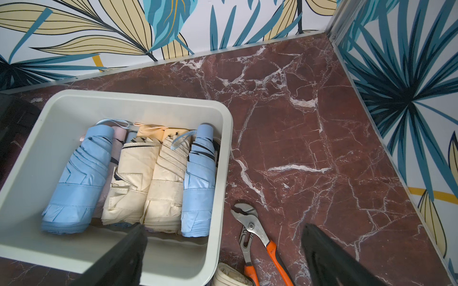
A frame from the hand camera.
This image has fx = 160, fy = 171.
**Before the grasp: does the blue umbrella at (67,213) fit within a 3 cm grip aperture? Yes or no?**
No

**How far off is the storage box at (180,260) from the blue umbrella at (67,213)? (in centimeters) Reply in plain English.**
Between the blue umbrella at (67,213) and the storage box at (180,260), the distance is 17.4 cm.

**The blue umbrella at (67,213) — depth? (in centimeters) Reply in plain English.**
The camera is separated from the blue umbrella at (67,213) by 22.9 cm.

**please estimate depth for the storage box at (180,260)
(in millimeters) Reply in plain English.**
From the lens, the storage box at (180,260) is about 211 mm away.

